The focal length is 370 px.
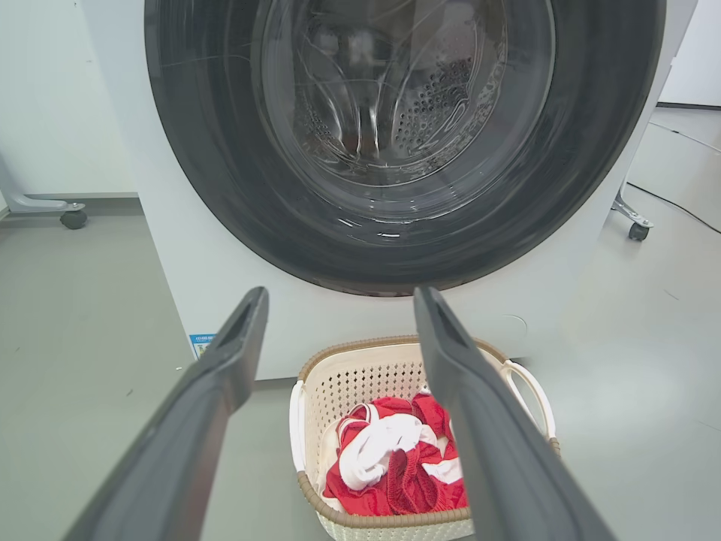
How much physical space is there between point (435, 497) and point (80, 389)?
629 millimetres

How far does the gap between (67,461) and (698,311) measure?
1.35m

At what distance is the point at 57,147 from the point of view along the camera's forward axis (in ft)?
3.34

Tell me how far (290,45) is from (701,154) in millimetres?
2556

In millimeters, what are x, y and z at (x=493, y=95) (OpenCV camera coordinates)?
(154, -203, 430)

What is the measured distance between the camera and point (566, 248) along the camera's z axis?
0.53 meters

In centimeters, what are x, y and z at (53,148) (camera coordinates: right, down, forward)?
(-91.7, -36.9, 101.6)

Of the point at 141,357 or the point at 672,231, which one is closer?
the point at 141,357

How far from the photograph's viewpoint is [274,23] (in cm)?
34.2

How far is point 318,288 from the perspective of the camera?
1.670ft

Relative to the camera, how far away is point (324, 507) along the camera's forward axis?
0.35 metres

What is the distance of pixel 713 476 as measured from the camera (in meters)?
0.54

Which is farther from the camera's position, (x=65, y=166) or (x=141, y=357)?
(x=65, y=166)

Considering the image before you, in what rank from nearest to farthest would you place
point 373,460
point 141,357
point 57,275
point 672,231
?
1. point 373,460
2. point 141,357
3. point 57,275
4. point 672,231

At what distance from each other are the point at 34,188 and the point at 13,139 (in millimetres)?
159

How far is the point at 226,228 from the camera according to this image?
419 mm

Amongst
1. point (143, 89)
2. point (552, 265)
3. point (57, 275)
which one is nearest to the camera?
point (143, 89)

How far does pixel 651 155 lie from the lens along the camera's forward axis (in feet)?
6.29

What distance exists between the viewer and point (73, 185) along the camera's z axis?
3.583 feet

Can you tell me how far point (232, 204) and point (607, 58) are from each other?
41.7 cm

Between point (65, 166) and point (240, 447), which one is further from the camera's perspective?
point (65, 166)

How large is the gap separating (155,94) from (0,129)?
107.6 cm

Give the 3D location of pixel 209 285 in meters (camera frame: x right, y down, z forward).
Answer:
(-0.208, 0.021, 0.491)
